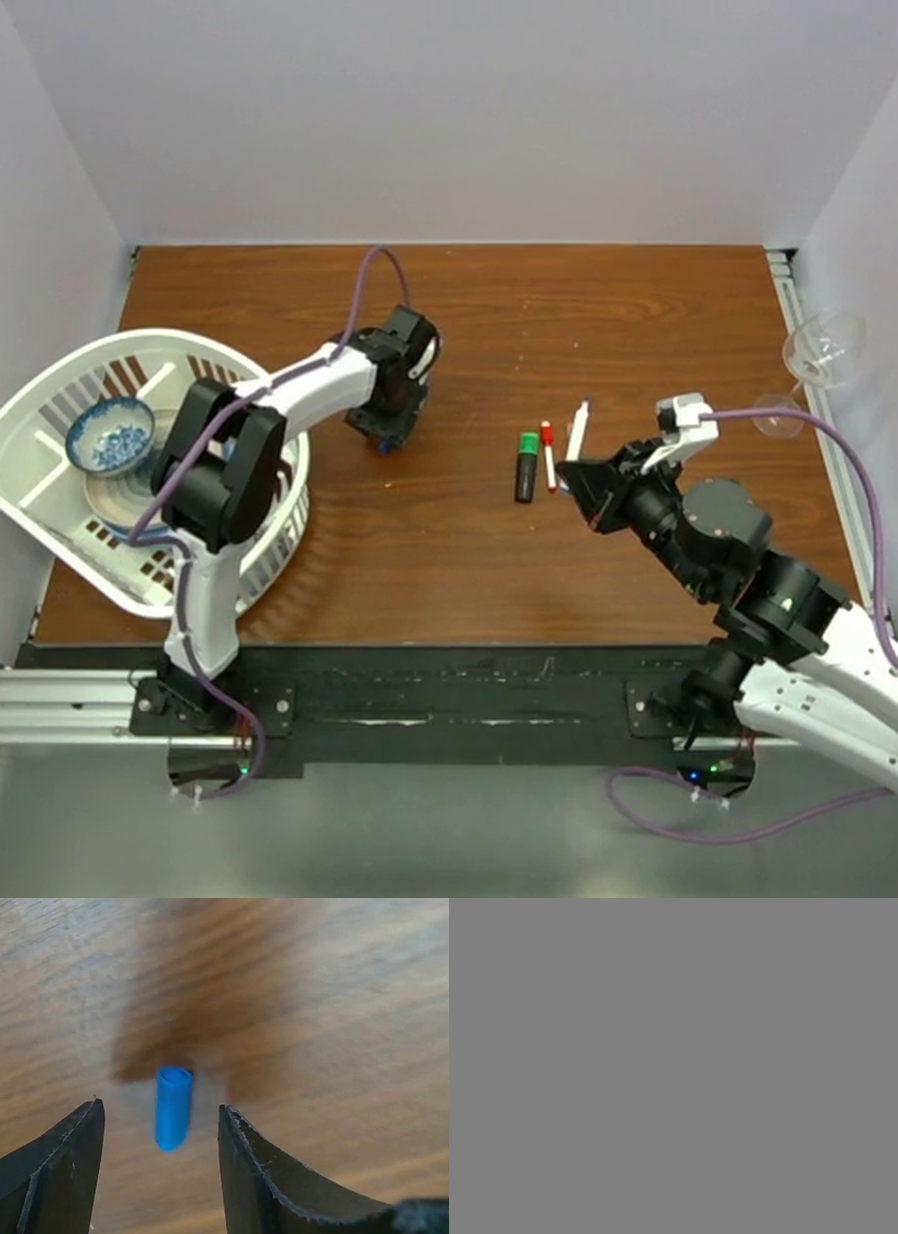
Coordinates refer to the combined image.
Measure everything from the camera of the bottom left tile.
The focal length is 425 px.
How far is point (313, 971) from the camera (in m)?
0.131
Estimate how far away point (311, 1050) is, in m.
0.144
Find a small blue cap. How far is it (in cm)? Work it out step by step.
Position in the image: (173, 1107)
Edge pixels: (155, 1108), (192, 1110)
Size in the image = sqrt((192 - 155)^2 + (1110 - 1108)^2) = 37 px
Physical size: about 1.4 cm
Depth = focal length * physical size / size in the image = 425 * 1.4 / 37 = 16.1 cm
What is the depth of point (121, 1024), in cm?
14.9
